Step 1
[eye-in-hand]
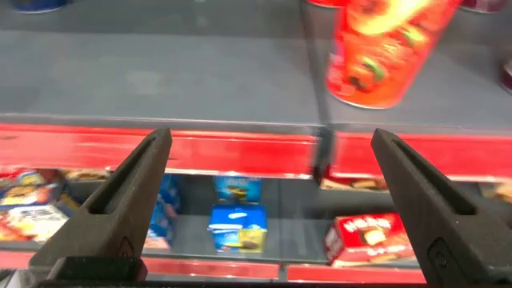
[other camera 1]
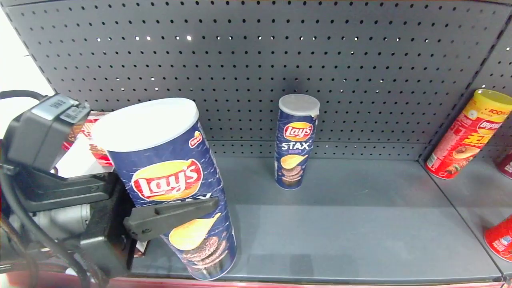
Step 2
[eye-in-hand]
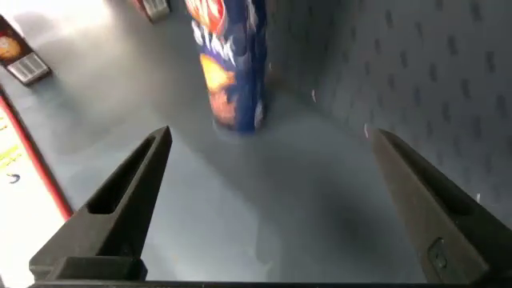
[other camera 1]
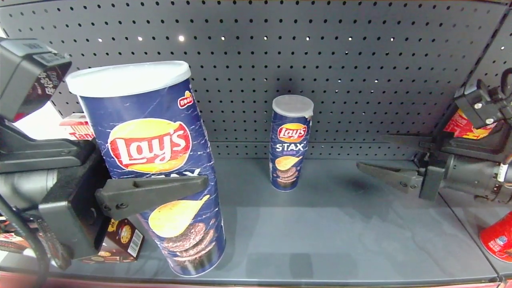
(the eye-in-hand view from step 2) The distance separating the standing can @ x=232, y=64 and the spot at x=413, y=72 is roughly 155 mm.
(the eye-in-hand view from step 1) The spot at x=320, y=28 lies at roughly 302 mm from the camera.
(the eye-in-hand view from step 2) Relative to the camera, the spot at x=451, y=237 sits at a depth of 72 mm.
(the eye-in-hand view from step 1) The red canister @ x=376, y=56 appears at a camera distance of 201 mm.
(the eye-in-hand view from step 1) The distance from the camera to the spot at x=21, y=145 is 219 mm.
